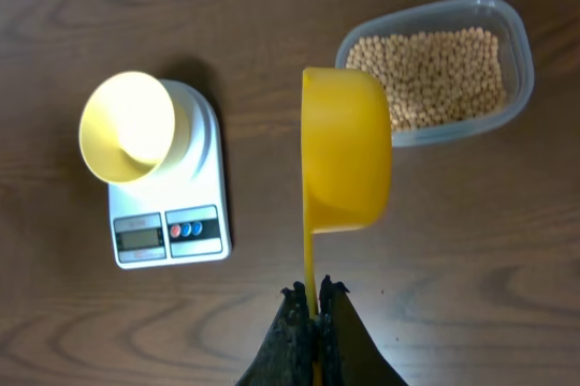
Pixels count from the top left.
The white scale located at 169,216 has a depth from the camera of 41 cm.
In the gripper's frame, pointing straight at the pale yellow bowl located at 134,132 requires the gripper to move down.
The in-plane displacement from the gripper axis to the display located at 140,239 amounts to 20 cm to the left and 15 cm down.
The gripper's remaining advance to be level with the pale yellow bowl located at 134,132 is 32 cm.
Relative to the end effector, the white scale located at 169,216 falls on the left.
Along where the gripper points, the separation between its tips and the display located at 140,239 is 28 cm.
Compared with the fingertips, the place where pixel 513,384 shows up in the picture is lower.
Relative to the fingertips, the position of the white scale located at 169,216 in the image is higher.
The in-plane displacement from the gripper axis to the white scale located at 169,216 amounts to 16 cm to the left and 12 cm down.
